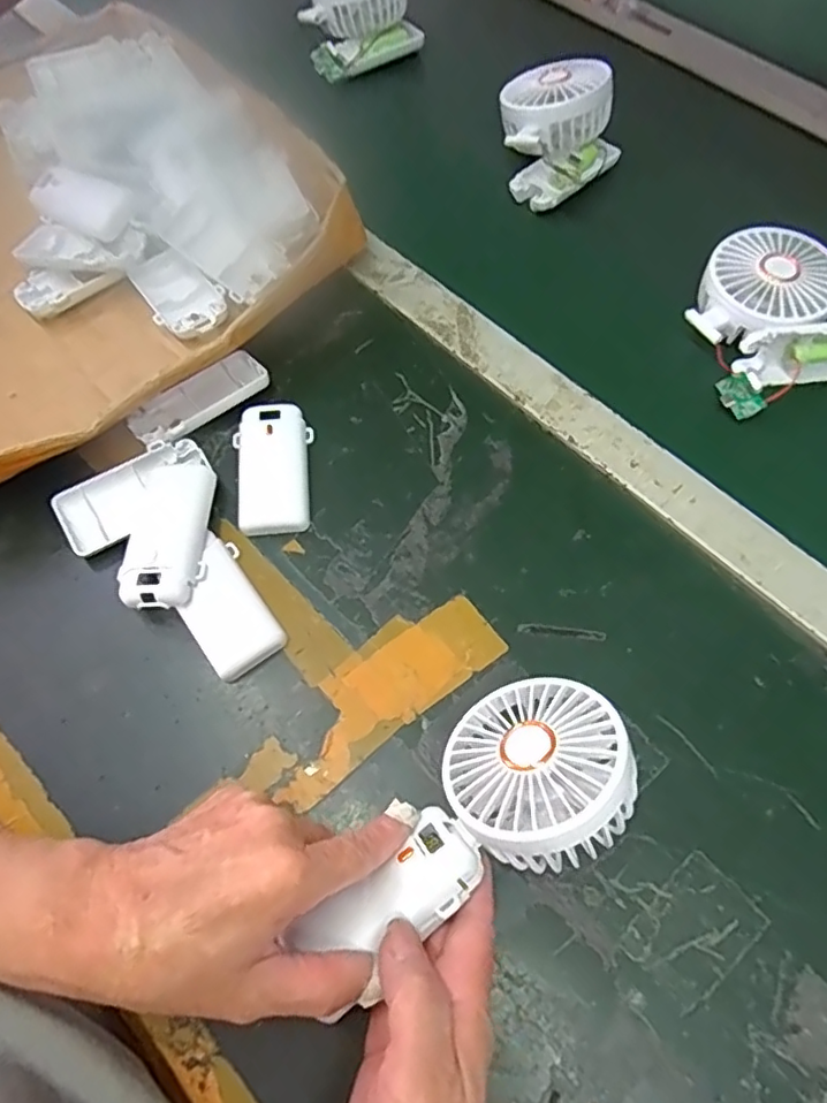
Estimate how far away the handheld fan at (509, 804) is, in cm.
31.5
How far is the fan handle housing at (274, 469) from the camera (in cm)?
44.0
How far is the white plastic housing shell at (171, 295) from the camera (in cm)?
48.7
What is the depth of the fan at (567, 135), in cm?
54.1
